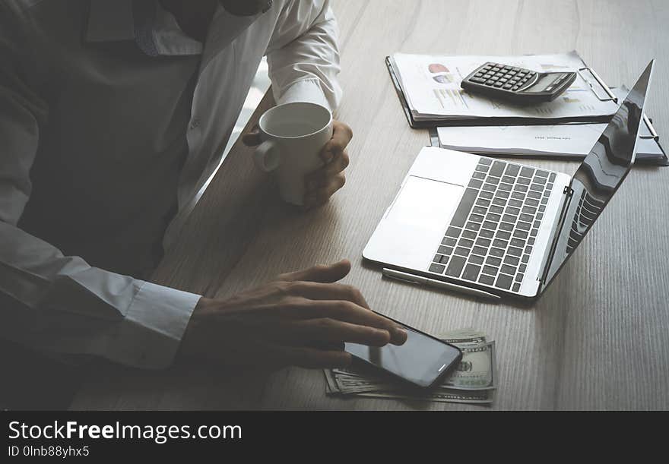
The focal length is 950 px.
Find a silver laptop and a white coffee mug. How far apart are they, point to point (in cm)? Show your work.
Silver laptop: pixel (502, 211), depth ≈ 104.7 cm
White coffee mug: pixel (293, 144), depth ≈ 103.9 cm
Gap across the image ≈ 24.2 cm
Depth gap = 104.7 − 103.9 = 0.8 cm
Distance = √(gap across the image² + depth gap²) = √(24.2² + 0.8²) = 24.2 cm
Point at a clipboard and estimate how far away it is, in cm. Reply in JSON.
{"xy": [497, 120], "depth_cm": 119.4}
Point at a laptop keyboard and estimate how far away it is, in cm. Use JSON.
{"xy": [495, 225], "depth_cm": 103.0}
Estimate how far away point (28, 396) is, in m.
1.172
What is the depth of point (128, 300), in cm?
93.7
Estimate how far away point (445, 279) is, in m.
0.975
